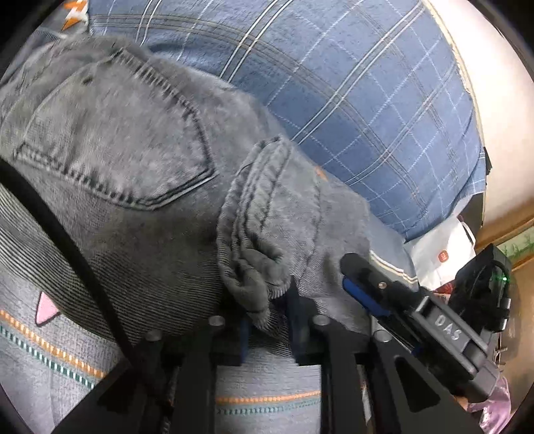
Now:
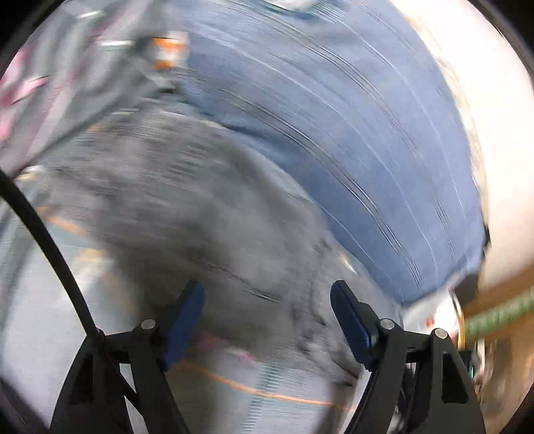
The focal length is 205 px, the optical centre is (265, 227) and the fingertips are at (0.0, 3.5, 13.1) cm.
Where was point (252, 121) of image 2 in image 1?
[169, 35]
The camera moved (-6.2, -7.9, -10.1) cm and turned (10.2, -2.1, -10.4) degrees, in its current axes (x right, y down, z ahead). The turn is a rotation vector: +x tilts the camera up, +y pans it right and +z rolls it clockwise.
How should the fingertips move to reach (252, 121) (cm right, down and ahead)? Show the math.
Match in image 1: (169, 35)
Lens distortion: too large to triangulate
Estimated depth ≈ 30.1 cm
Right of the camera ≈ -2.2 cm
Down from the camera ≈ -17.3 cm
Offset = (right, down, depth) − fingertips = (-2.2, -17.3, 30.1) − (0.0, 3.5, 13.1) = (-2.2, -20.8, 17.0) cm
Is that point where the fingertips would close? no
